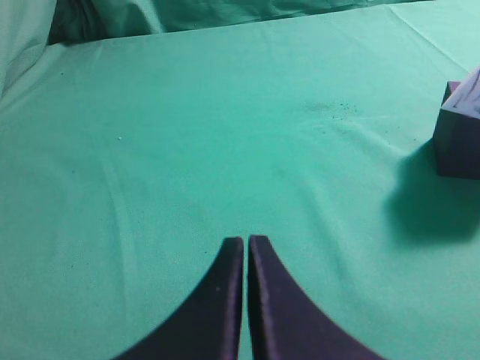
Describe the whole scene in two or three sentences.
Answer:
A wide, mostly empty surface with a green covering fills the view, with a pale area beyond its far edge. A dark, blocky object with a pale purple part is partly in view at the right edge. Two dark, narrow gripper fingers reach in from the bottom, close together.
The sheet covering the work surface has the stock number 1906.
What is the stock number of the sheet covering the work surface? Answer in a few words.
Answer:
1906
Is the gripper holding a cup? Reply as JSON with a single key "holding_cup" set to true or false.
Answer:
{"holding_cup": false}
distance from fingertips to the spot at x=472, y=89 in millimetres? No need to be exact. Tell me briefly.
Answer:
About 285 millimeters.
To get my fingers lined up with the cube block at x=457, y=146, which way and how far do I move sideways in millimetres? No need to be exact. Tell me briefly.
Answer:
It's 172 millimeters to the right.
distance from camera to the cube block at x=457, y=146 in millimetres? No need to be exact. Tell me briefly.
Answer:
Looks like 301 millimeters.
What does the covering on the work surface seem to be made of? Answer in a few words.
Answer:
Thin cloth or plastic sheeting
